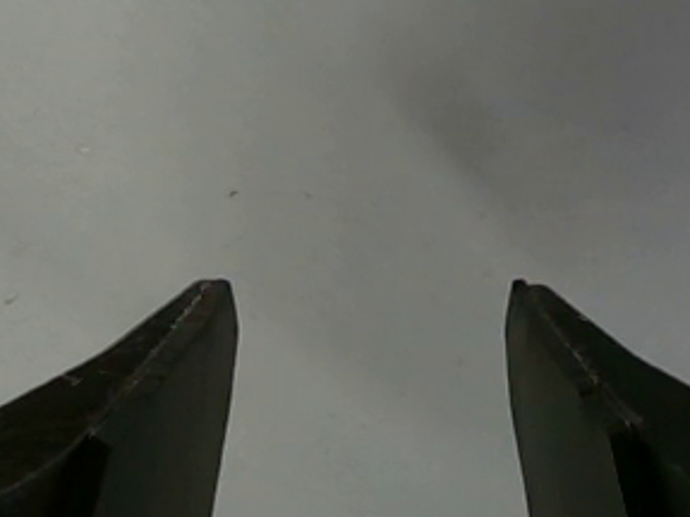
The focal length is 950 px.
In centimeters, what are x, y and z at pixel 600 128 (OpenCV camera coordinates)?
(5.7, -2.9, 20.7)

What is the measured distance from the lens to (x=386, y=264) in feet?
0.761

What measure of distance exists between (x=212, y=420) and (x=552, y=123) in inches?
4.29

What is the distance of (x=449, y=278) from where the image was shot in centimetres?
23.4

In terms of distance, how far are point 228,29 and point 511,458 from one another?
0.146 m

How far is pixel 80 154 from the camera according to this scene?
8.54 inches

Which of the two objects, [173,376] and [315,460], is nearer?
[173,376]

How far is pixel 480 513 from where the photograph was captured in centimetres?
28.5

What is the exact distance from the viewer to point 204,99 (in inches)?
8.15

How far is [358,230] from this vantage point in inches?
8.92

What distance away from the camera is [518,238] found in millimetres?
226

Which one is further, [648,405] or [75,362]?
[75,362]

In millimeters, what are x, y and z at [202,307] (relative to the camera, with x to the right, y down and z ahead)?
(-19, 7, 131)

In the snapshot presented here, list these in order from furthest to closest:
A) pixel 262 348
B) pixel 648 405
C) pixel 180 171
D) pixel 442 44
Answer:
1. pixel 262 348
2. pixel 180 171
3. pixel 442 44
4. pixel 648 405

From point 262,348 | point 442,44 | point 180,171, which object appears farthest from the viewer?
point 262,348

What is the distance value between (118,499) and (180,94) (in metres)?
0.131

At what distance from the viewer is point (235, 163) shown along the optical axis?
217mm

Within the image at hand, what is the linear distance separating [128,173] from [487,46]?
8.7cm

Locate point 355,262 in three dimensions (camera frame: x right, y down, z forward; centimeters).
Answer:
(0.3, 0.1, 23.2)

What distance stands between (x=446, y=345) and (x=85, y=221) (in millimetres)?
96

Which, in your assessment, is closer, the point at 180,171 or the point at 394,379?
the point at 180,171

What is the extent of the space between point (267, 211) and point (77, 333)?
6.4 cm

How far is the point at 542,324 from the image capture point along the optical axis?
0.394ft
